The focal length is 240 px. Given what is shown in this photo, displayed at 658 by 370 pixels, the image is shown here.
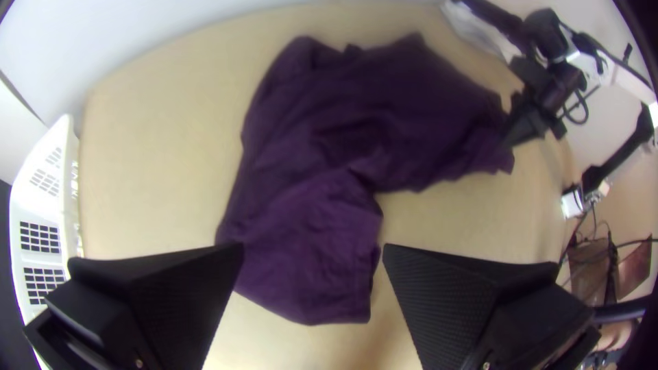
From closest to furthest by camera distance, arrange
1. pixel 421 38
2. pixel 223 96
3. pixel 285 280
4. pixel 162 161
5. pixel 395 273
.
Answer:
pixel 395 273 → pixel 285 280 → pixel 162 161 → pixel 223 96 → pixel 421 38

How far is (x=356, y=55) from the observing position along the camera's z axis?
1.096ft

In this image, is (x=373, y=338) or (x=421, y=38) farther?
(x=421, y=38)

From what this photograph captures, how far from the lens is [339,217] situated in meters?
0.22

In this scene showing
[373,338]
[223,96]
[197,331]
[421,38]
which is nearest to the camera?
[197,331]

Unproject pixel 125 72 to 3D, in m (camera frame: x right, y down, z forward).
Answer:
(-0.379, -0.237, 0.323)

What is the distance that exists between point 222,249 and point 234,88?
11.91 inches

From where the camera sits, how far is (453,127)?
0.30 metres

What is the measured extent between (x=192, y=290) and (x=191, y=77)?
14.71 inches

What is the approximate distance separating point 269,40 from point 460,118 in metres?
0.35

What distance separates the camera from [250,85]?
0.32 m

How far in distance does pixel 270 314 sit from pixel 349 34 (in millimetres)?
476

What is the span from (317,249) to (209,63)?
13.58 inches

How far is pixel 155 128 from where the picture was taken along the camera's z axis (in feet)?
0.95

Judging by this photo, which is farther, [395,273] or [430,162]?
[430,162]

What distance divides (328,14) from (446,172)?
1.309ft

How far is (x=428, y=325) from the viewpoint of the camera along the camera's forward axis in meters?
0.07

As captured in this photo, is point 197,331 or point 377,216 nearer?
point 197,331

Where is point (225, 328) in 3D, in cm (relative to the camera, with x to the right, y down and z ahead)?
(-9.8, 15.7, 22.0)

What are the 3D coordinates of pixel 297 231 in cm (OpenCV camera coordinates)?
(-1.3, 3.9, 21.4)

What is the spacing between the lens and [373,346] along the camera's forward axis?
8.91 inches

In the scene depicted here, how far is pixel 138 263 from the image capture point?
0.168 ft

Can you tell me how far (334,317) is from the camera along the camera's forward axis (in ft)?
0.71
